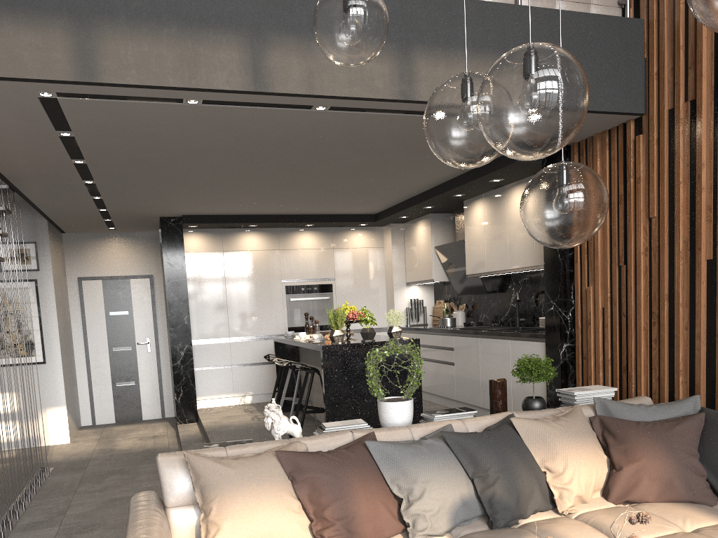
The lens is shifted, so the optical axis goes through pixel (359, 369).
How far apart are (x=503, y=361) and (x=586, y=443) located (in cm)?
264

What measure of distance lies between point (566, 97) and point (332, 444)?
2178 millimetres

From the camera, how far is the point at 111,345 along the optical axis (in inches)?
337

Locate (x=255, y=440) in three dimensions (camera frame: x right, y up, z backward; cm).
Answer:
(-98, -69, -584)

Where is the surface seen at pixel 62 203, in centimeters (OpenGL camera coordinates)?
(-298, 166, -617)

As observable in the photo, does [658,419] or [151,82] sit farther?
[658,419]

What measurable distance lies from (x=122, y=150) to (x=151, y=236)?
4.49m

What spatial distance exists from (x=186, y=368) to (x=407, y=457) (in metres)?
5.18

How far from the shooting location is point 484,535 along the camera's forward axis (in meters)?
2.82

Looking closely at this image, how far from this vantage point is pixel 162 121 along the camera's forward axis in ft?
12.2

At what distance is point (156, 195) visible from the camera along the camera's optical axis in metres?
6.03

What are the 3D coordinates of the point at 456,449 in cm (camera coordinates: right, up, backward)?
(49, -41, -309)

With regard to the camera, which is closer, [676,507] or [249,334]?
[676,507]

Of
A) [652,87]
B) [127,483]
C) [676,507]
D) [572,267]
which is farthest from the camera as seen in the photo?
[127,483]

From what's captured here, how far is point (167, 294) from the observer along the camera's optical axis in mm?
7422

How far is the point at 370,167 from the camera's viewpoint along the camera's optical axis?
5.26 m

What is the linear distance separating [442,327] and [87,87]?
480 cm

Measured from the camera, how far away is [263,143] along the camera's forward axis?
14.2ft

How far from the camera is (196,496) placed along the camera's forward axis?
109 inches

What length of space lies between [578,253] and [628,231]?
57 centimetres

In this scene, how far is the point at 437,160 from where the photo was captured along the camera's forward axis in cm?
514

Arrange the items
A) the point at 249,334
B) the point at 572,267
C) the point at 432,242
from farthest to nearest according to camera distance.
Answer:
the point at 249,334 > the point at 432,242 > the point at 572,267

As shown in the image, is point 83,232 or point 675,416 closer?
point 675,416
